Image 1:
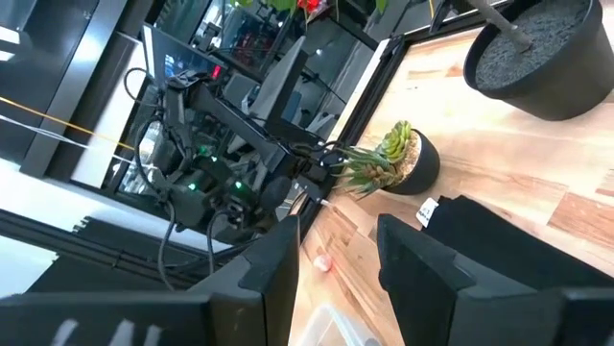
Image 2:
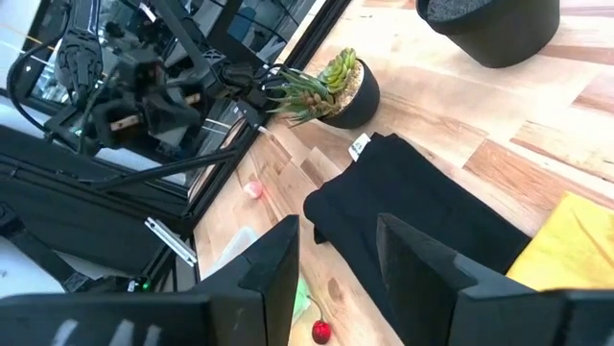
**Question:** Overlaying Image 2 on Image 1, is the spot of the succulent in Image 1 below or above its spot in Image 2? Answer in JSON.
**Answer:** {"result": "below"}

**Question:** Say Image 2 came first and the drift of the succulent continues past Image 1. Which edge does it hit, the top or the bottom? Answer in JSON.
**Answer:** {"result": "the bottom"}

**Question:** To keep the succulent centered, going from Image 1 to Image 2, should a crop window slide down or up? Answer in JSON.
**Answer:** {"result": "up"}

